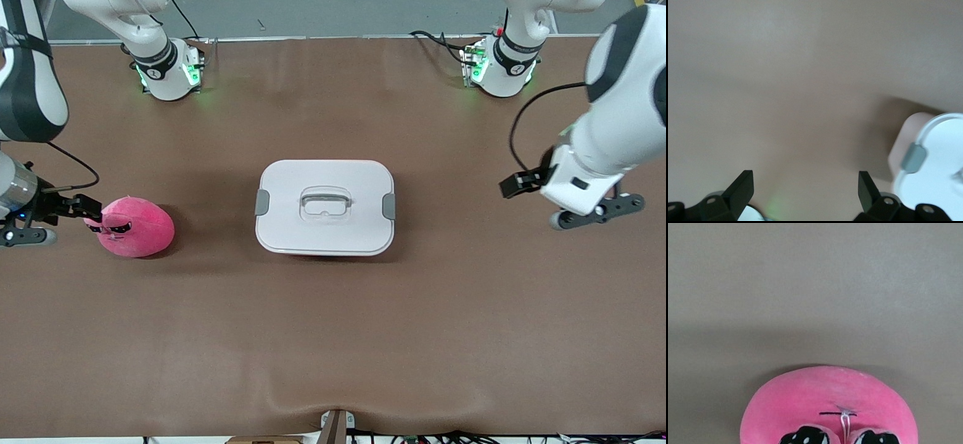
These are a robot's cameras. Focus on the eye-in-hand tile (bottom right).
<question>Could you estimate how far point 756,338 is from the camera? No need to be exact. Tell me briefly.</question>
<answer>Roughly 41 cm from the viewpoint.</answer>
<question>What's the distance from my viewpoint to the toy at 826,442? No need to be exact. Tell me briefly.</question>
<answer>Roughly 25 cm.</answer>
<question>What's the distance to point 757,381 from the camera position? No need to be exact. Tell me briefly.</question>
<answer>Estimated at 42 cm.</answer>
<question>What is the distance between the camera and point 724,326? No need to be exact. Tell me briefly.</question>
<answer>41 cm or so.</answer>
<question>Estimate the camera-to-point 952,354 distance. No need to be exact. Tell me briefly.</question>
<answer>Approximately 40 cm.</answer>
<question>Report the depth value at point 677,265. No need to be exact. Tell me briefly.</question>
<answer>Approximately 41 cm.</answer>
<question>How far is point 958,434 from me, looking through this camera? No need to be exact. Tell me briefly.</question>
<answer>The depth is 41 cm.</answer>
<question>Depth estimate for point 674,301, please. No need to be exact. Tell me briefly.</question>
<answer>Roughly 41 cm.</answer>
